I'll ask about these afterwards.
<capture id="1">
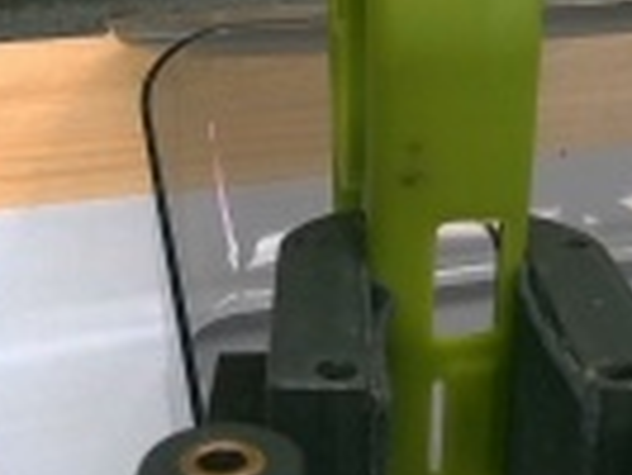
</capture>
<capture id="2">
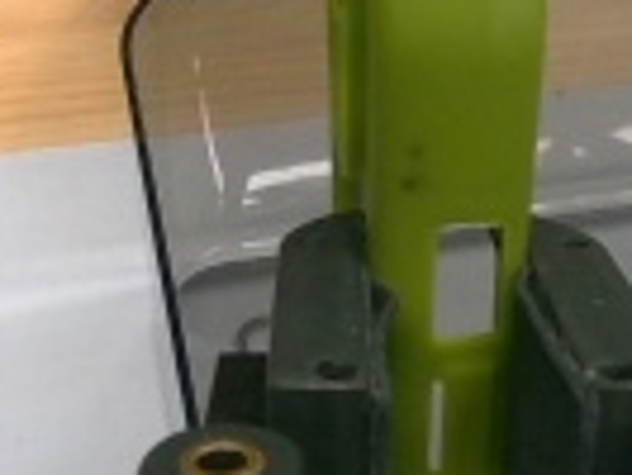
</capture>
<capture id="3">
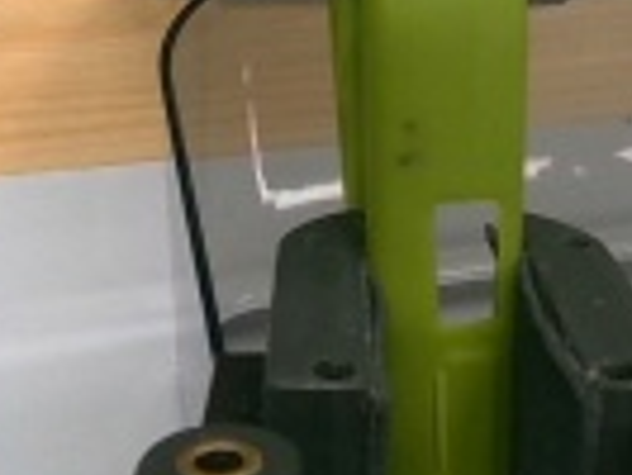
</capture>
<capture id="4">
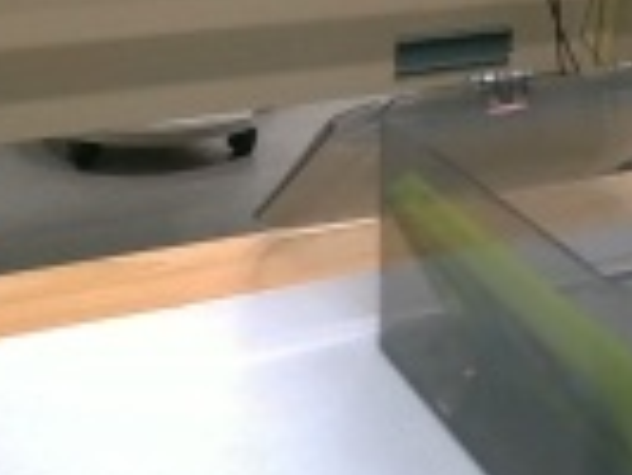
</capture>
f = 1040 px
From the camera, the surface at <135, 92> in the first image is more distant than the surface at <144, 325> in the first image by 9 centimetres.
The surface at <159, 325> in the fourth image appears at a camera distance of 43 centimetres.
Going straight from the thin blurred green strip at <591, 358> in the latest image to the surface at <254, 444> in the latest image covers 13 centimetres.
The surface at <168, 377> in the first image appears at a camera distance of 27 centimetres.
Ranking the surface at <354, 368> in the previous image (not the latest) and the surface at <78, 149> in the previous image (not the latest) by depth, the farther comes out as the surface at <78, 149> in the previous image (not the latest).
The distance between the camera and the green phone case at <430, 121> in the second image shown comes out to 9 centimetres.
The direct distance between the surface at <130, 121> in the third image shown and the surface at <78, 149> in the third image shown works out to 2 centimetres.
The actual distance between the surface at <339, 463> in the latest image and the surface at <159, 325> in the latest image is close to 12 centimetres.
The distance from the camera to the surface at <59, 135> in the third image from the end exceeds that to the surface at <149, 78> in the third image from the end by 13 centimetres.
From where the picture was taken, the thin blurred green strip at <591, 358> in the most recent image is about 27 centimetres away.
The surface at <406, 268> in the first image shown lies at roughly 9 centimetres from the camera.
